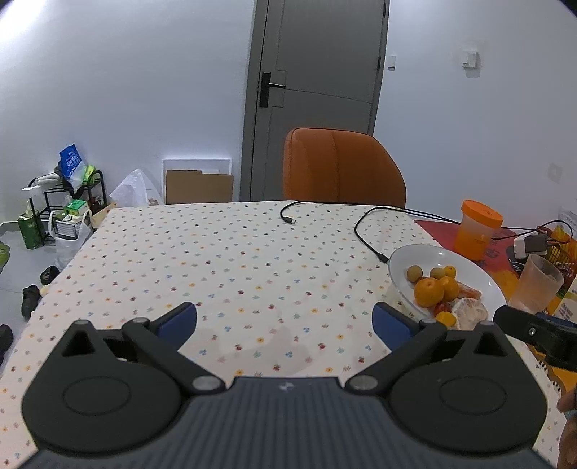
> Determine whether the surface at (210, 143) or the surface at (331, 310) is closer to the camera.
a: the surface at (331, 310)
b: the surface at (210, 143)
a
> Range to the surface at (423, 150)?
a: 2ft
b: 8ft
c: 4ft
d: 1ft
c
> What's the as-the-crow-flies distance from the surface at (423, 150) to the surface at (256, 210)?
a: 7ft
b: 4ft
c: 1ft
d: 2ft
b
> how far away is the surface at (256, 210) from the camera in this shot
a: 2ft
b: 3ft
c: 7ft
a
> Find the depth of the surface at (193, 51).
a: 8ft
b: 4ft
b
